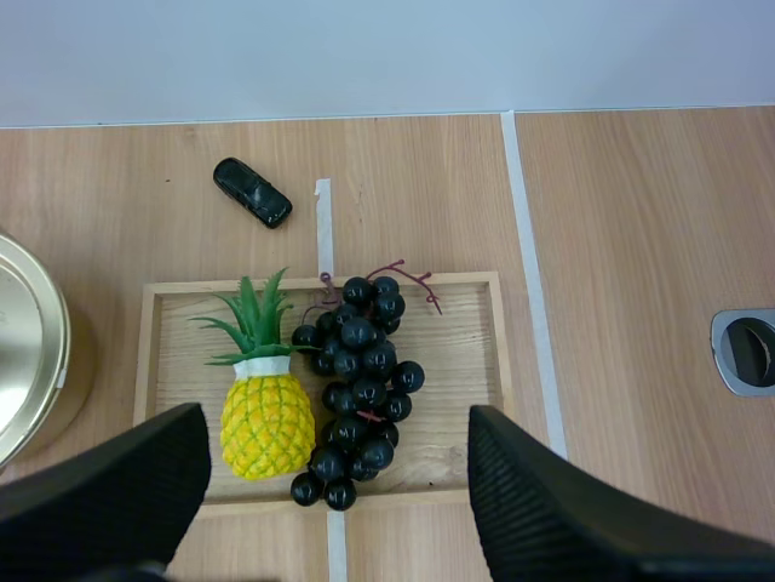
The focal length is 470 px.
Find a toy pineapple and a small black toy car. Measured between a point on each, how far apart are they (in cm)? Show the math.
Toy pineapple: pixel (268, 414), depth ~ 28.1 cm
Small black toy car: pixel (252, 193), depth ~ 36.4 cm
Difference across the image ~ 15.4 cm
Depth difference = 36.4 - 28.1 = 8.3 cm
Total distance = sqrt(difference across the image**2 + depth difference**2) = sqrt(15.4**2 + 8.3**2) = 17.5 cm
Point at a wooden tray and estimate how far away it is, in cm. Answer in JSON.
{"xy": [466, 365], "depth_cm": 35.0}
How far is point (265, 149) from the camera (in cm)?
39.7
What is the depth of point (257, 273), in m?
0.370
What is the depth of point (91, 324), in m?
0.355
